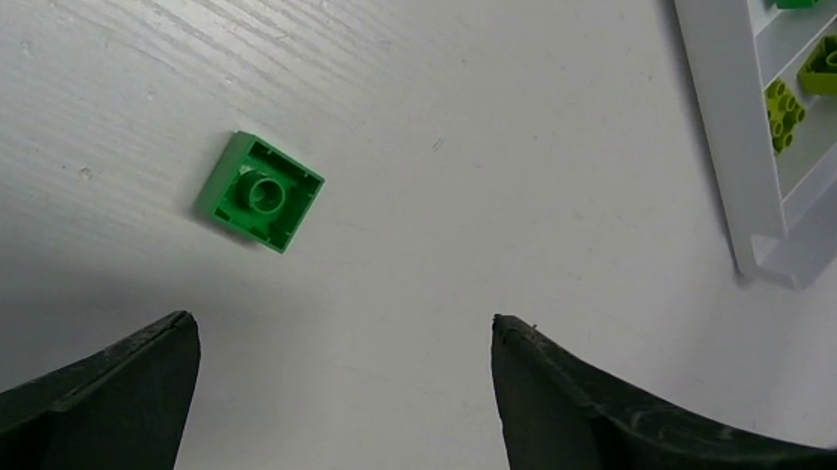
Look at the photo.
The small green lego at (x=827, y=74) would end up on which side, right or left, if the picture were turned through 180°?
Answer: left
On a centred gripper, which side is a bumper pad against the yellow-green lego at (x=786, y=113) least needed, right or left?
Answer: left
